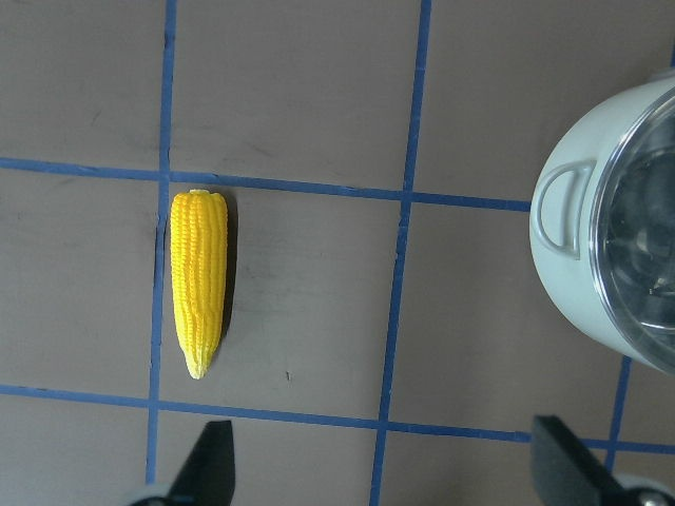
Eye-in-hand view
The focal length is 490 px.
Depth to the corn seen at x=197, y=211, please.
[A] 17.4 inches
[B] 8.2 inches
A
With depth held fixed, what translation aligns the gripper with the corn seen at x=197, y=211?
[A] 5.6 inches left, 2.6 inches up
[B] 5.6 inches right, 2.6 inches down
[C] 5.6 inches right, 2.6 inches up
[D] 5.6 inches left, 2.6 inches down
A
Where do I need to move, side to side and up and down, to be pointing at the lid seen at x=634, y=205?
[A] 9.6 inches right, 2.9 inches down
[B] 9.6 inches right, 2.9 inches up
[C] 9.6 inches left, 2.9 inches down
[D] 9.6 inches left, 2.9 inches up
B
How far is it, along the gripper's heading, from the fingertips to the lid seen at x=634, y=205?
[A] 10.7 inches
[B] 21.1 inches
A
